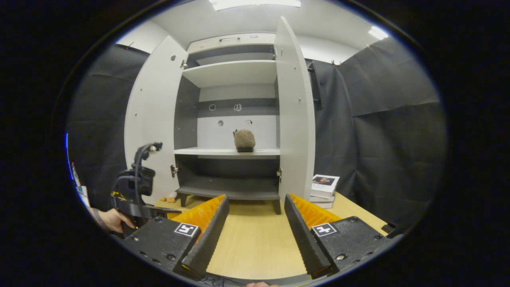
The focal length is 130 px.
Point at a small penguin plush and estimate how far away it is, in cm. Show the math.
Location: (243, 134)
Endpoints: (234, 140), (255, 140)
Size in the image = 255 - 234 = 21 px
Real size ≈ 7.0 cm
Depth = focal length × real size / size in the image = 130 × 7.0 / 21 = 43.3 cm
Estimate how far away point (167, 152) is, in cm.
43.9
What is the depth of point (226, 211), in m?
0.124
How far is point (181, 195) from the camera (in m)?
0.496
